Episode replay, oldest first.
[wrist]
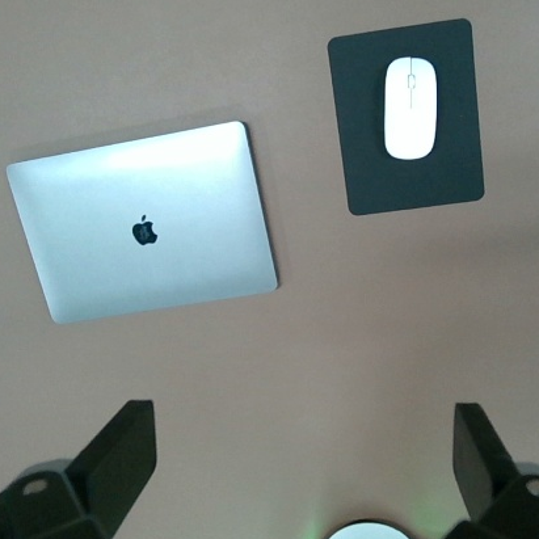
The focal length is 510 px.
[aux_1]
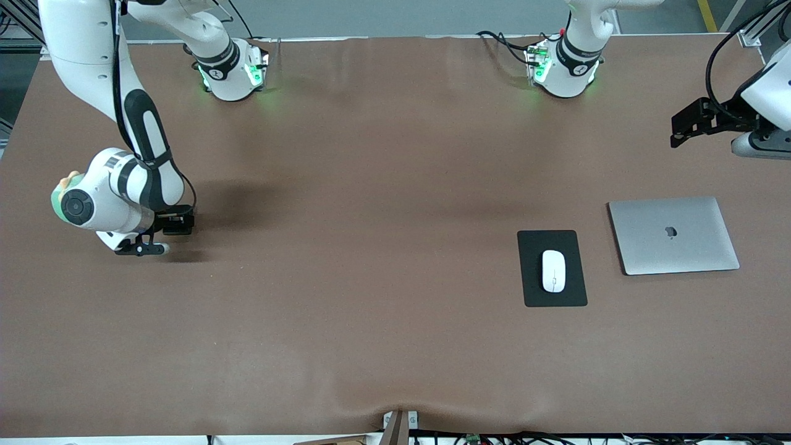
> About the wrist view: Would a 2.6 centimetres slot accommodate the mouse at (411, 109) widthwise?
no
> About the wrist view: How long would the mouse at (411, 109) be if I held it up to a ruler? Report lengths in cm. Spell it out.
eleven centimetres
